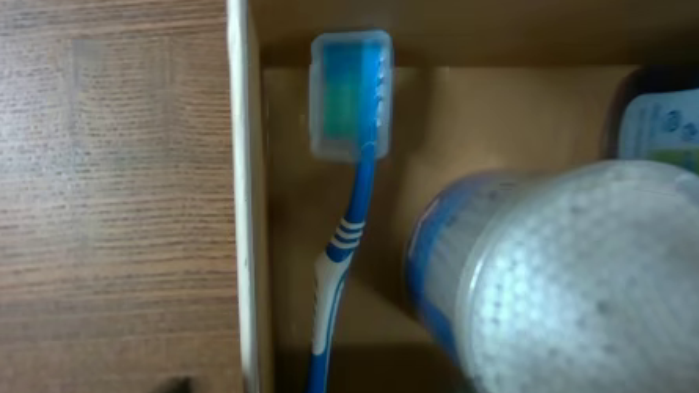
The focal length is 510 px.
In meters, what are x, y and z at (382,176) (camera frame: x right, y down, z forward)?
(0.013, -0.008, 0.206)

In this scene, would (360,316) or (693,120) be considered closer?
(693,120)

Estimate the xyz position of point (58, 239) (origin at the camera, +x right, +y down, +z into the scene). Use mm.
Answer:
(-115, 17, 196)

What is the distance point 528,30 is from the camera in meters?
0.154

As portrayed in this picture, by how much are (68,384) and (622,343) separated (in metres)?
0.200

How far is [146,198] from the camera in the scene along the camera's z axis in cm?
19.9

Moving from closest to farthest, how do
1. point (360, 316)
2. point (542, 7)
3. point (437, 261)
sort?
point (542, 7) < point (437, 261) < point (360, 316)

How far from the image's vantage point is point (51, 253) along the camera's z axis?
7.70 inches

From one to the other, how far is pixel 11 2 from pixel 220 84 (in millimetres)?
84

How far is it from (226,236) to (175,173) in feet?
0.105

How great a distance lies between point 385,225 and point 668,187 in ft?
0.344

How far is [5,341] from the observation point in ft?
0.639

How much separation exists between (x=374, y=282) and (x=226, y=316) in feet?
0.203

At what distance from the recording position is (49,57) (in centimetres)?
19.3

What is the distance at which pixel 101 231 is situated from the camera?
19.7cm

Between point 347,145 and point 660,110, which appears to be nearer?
point 347,145

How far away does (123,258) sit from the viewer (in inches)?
7.82

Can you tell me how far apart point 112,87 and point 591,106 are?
0.628 feet

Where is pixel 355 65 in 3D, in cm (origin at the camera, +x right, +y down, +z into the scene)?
(0.1, -3.6, 14.4)

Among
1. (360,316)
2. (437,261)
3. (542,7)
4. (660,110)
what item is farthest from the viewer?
(360,316)

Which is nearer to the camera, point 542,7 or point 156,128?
point 542,7

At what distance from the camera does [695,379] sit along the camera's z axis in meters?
0.126

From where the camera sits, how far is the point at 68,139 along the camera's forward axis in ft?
0.639
